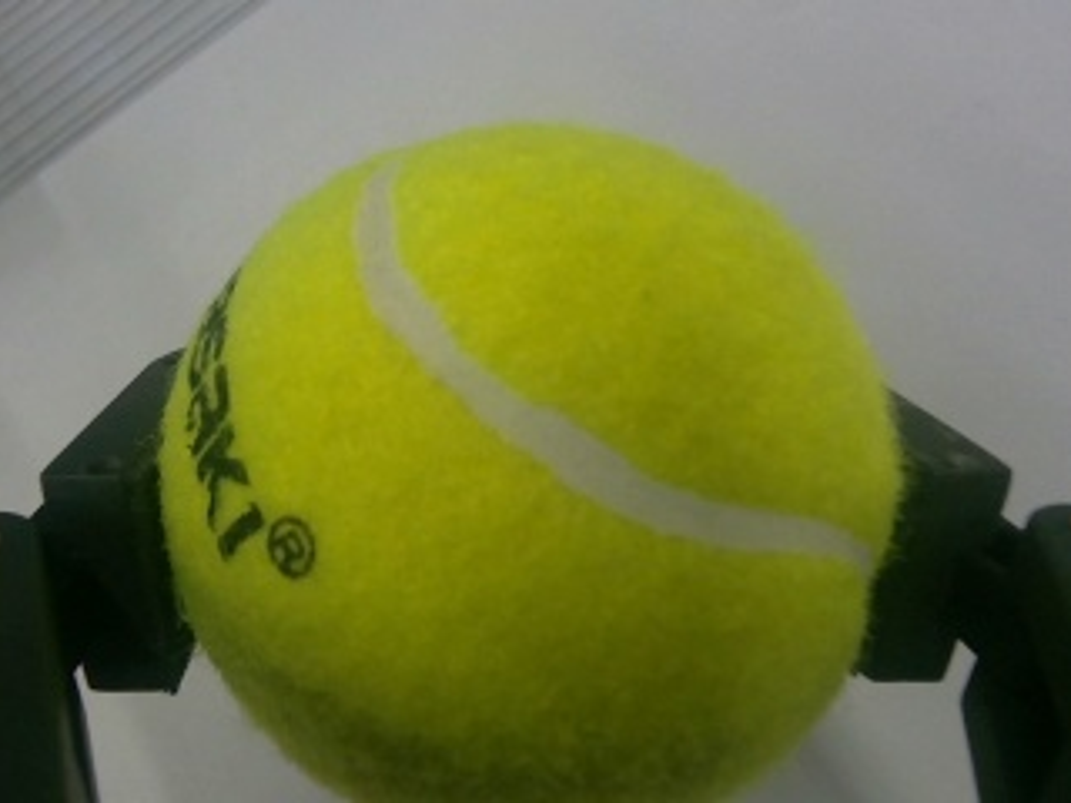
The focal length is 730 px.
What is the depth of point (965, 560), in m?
0.073
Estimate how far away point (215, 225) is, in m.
0.209
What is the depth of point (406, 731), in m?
0.054
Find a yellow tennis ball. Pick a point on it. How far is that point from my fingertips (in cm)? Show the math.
Where the fingertips would meet: pixel (494, 443), depth ≈ 11.2 cm
Yellow tennis ball: pixel (530, 453), depth ≈ 5.4 cm
Ahead = object depth - fingertip depth = 5.4 - 11.2 = -5.8 cm
Right of the fingertips ≈ -0.2 cm
Down from the fingertips ≈ -0.3 cm
Distance = sqrt(ahead^2 + right^2 + down^2) = sqrt((-5.8)^2 + (-0.2)^2 + (-0.3)^2) = 5.8 cm
